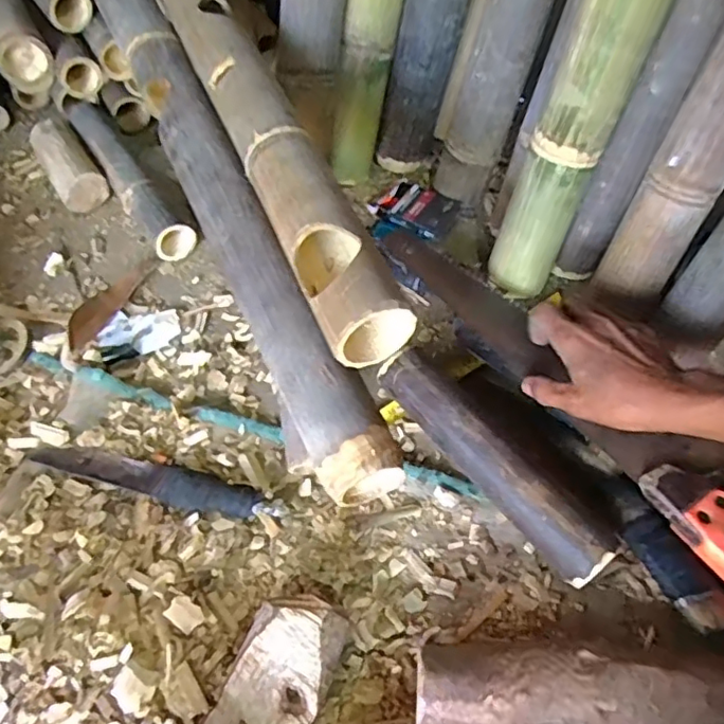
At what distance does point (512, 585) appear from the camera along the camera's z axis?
555 millimetres

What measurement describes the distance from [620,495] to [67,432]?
53.8 cm

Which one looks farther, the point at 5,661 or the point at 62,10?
the point at 62,10

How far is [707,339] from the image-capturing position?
0.588 m

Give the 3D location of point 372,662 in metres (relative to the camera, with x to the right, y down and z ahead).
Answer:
(0.008, 0.246, 0.520)

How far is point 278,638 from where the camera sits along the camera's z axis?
0.489 m

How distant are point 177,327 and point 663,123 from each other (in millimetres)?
540

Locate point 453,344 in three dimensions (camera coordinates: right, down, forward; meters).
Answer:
(0.099, -0.019, 0.688)

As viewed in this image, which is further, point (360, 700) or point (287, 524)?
point (287, 524)

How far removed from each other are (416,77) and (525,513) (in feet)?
1.645

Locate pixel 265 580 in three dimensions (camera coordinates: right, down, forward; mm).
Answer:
(-87, 195, 567)

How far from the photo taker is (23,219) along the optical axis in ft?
2.740

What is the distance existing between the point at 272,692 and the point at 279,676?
0.039 ft

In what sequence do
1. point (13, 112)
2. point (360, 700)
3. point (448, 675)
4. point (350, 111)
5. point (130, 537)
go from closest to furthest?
point (448, 675), point (360, 700), point (130, 537), point (350, 111), point (13, 112)

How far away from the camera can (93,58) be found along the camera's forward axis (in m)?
0.818

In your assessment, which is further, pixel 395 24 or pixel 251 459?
pixel 395 24

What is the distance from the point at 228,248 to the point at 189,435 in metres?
0.222

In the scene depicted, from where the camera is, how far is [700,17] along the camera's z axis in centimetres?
52.8

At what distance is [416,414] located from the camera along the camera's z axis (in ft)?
2.016

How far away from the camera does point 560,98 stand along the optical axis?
22.37 inches

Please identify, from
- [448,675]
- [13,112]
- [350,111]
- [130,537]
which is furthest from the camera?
[13,112]

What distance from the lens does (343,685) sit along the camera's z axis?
0.512m

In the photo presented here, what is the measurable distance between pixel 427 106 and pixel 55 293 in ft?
1.653
